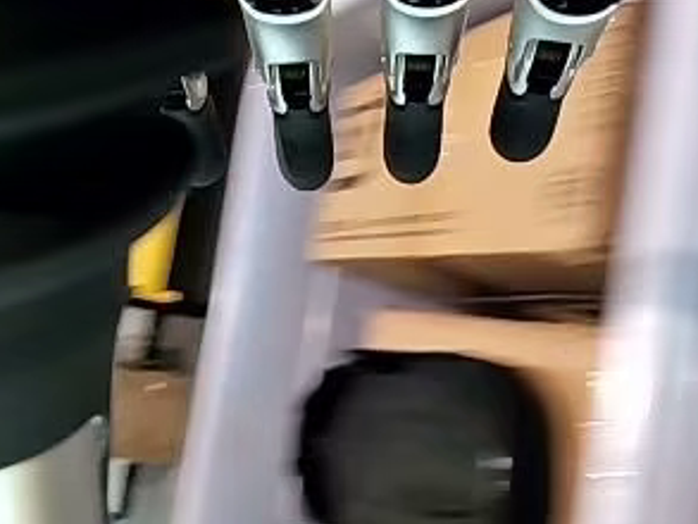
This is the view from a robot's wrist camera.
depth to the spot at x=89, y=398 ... 4 in
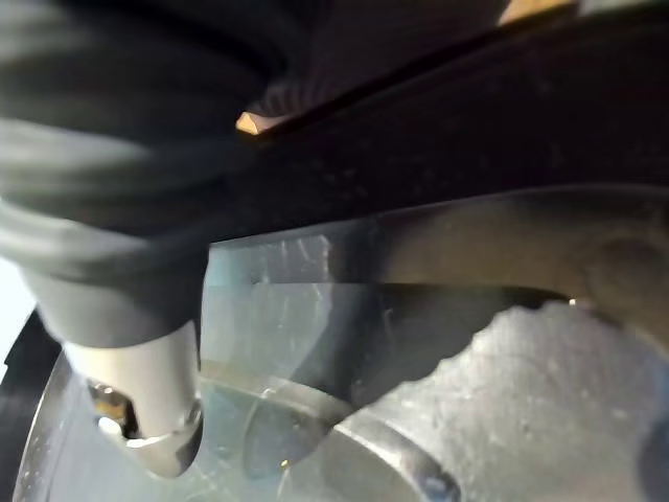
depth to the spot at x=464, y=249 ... 4 in
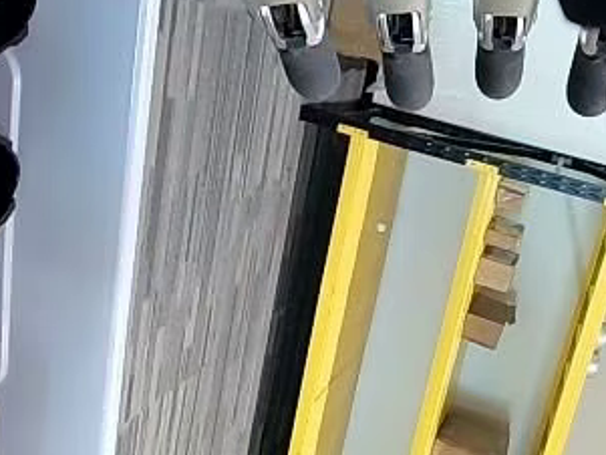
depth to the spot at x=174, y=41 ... 38 in
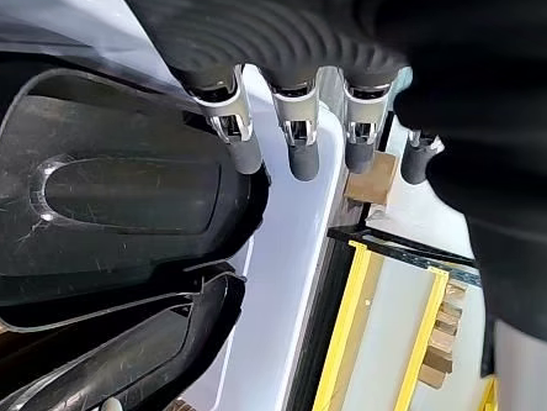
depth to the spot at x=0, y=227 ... 10 in
